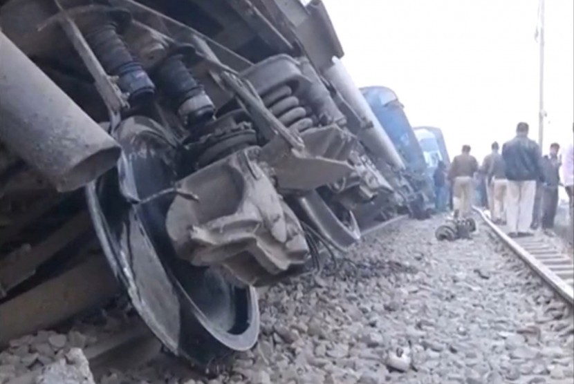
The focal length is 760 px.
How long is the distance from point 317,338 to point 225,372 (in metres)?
0.81

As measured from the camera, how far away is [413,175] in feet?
40.0

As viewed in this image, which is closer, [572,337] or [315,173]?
[315,173]

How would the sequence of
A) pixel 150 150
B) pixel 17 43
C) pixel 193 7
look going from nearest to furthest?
pixel 17 43
pixel 150 150
pixel 193 7

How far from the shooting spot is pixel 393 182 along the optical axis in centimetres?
946

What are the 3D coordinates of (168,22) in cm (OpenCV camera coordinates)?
(-49, -71, 319)

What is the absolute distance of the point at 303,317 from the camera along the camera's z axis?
3818 mm

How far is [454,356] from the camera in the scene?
3453 mm

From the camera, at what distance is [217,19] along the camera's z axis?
13.0 ft

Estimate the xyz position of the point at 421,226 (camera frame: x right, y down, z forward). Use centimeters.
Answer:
(195, 51, 1109)

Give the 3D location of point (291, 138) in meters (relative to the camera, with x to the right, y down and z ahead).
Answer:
(0.02, -0.21, 2.93)

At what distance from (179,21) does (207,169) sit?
1.38m

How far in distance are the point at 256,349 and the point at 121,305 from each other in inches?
22.8

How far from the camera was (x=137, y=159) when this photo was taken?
2811mm

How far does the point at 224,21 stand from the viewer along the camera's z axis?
4.00 m

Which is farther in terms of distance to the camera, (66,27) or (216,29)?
(216,29)

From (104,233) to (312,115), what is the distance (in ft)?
6.93

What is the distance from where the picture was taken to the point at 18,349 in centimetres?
230

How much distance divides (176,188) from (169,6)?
142 centimetres

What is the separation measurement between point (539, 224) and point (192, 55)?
348 inches

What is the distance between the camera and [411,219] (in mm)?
12367

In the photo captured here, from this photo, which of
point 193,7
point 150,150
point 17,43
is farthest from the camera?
point 193,7

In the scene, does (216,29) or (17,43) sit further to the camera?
(216,29)
